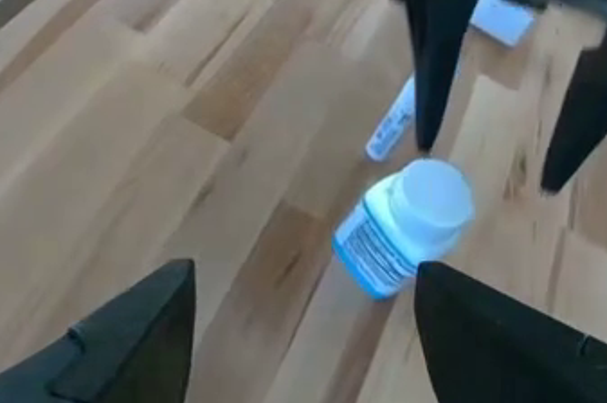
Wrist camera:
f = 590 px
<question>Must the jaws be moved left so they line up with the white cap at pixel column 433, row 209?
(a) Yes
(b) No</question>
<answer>b</answer>
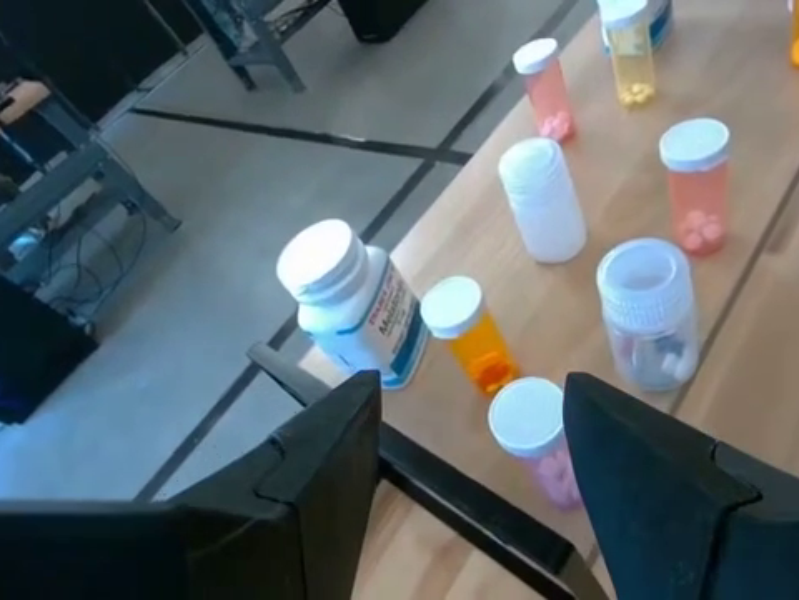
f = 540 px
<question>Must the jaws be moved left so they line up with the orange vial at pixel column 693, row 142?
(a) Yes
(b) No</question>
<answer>b</answer>
